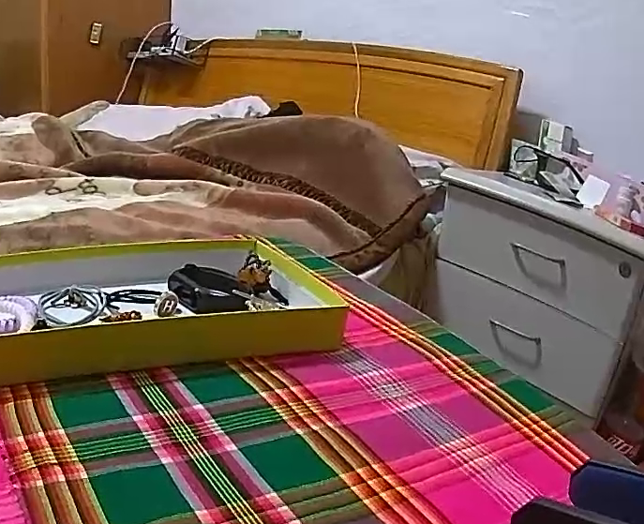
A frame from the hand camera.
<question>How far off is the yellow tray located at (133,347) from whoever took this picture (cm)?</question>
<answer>I'd estimate 32.1 centimetres.</answer>
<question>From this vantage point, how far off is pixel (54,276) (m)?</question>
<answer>Close to 0.425 metres.</answer>
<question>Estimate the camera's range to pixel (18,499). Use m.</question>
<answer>It's about 0.203 metres away.</answer>
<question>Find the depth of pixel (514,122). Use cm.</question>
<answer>Approximately 138.4 centimetres.</answer>
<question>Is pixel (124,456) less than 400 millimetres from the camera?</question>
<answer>Yes</answer>
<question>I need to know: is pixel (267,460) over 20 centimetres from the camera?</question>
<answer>Yes</answer>
